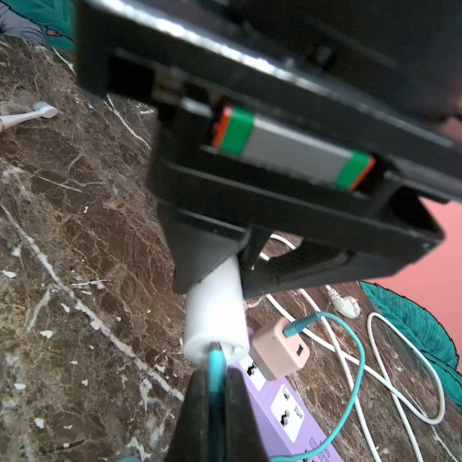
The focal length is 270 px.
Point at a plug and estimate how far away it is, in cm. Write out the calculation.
Position in the image: (279, 353)
Endpoints: (257, 365), (299, 335)
Span in the image = √((299 − 257)² + (365 − 335)²) = 52 px
True span ≈ 5.0 cm
Depth = focal length × true span / span in the image = 270 × 5.0 / 52 = 26.0 cm
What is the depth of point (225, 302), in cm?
10.3
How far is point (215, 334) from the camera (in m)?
0.095
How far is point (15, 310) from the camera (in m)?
0.205
